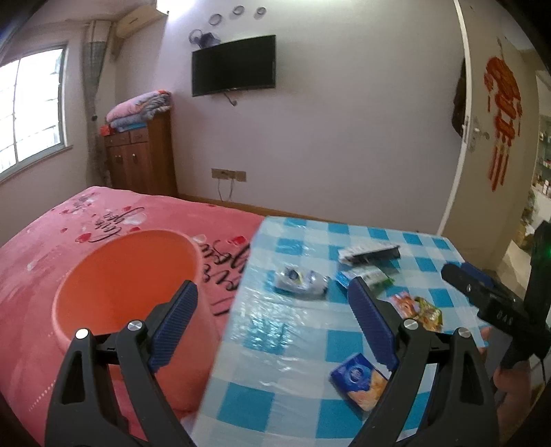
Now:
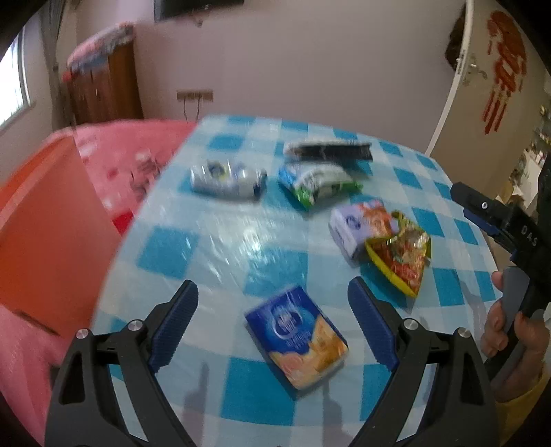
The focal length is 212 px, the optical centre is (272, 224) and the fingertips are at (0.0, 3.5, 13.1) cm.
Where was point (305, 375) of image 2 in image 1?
[369, 402]
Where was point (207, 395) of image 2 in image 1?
[306, 425]
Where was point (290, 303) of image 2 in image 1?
[356, 363]
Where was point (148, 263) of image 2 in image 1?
[252, 344]
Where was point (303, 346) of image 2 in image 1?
[366, 386]
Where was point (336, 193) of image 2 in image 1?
[376, 288]
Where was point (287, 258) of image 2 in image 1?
[351, 336]
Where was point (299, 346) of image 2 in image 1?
[364, 386]
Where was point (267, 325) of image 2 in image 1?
[345, 376]
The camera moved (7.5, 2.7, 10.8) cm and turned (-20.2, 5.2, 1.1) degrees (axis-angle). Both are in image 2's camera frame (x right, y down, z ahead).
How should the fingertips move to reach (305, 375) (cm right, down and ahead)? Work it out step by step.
Match in image 1: (369, 402)
Lens distortion: too large to triangulate
Depth ≈ 12.3 cm
Right of the camera ≈ 2.4 cm
Down from the camera ≈ 10.9 cm
From the fingertips = (right, down, depth) - fingertips = (2.4, 10.9, 12.3) - (0.0, 3.5, 13.1) = (2.4, 7.4, -0.8) cm
Between the fingers? no
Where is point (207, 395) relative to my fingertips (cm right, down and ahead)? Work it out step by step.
Match in image 1: (306, 425)
Lens distortion: too large to triangulate
Depth ≈ 11.6 cm
Right of the camera ≈ -5.0 cm
Down from the camera ≈ 13.1 cm
From the fingertips = (right, down, depth) - fingertips = (-5.0, 13.1, 11.6) - (0.0, 3.5, 13.1) = (-5.0, 9.6, -1.5) cm
Between the fingers? no
